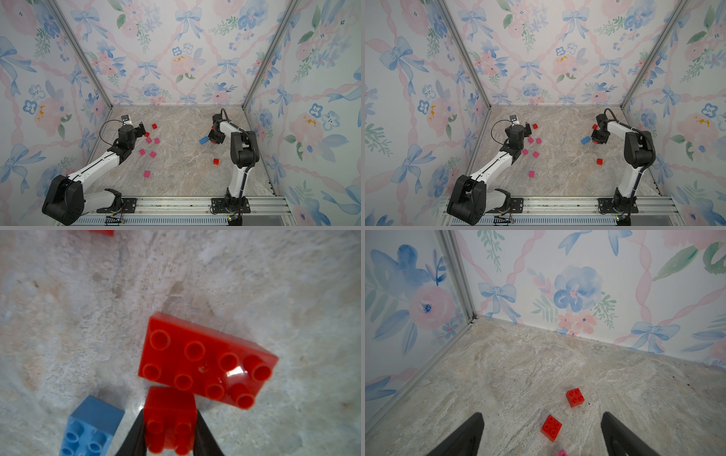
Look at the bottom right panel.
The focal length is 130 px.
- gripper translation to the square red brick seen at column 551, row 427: right: 0.02 m; down: 0.16 m; forward: 0.09 m
